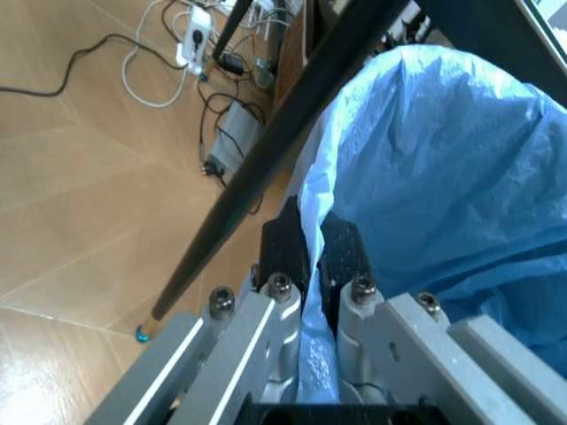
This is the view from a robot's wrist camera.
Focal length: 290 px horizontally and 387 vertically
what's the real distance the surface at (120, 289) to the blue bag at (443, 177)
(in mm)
747 millimetres.
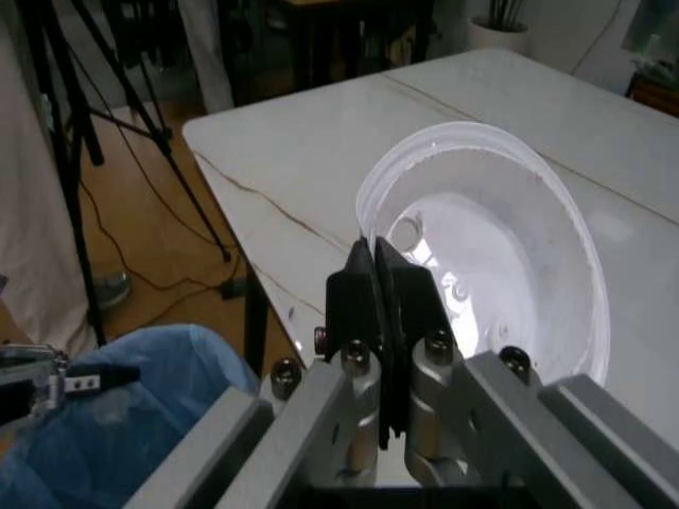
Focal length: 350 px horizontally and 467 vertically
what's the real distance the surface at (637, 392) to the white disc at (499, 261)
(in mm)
230 millimetres.
